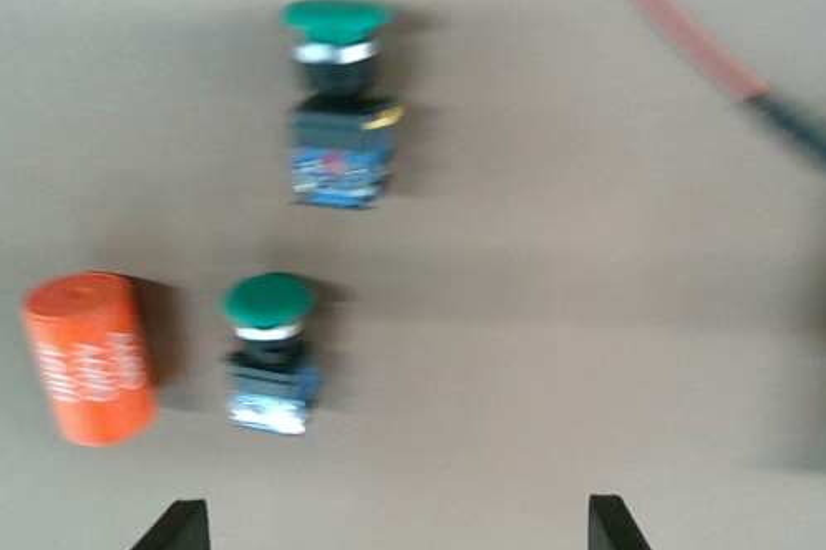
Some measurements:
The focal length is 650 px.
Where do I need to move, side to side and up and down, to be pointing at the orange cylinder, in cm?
left by 16.1 cm, then up by 0.5 cm
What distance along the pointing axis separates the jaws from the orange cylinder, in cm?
around 14.8 cm
